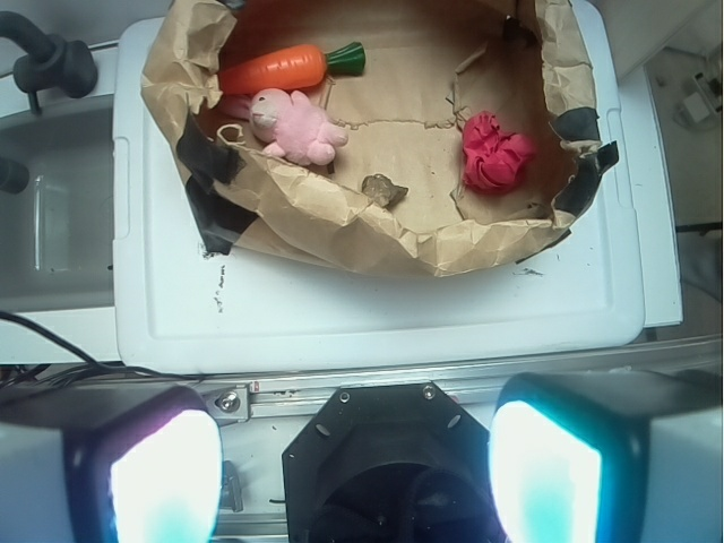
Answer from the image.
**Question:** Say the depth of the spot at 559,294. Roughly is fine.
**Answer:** 11 in, roughly.

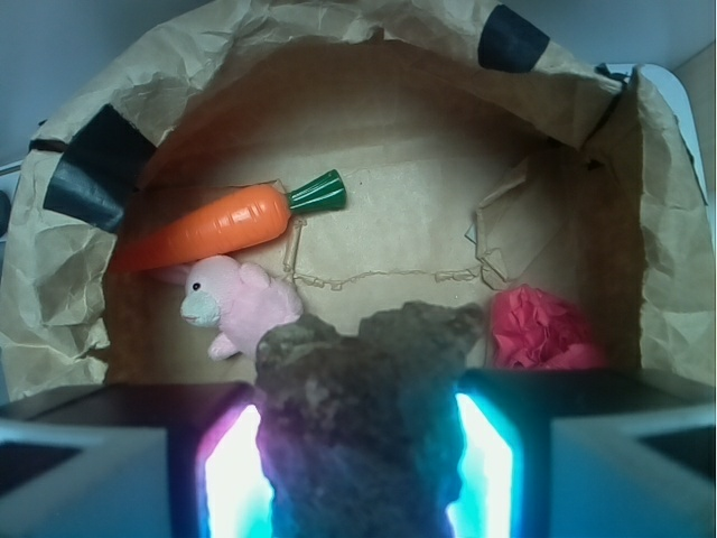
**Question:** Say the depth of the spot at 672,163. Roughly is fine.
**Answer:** 4 in, roughly.

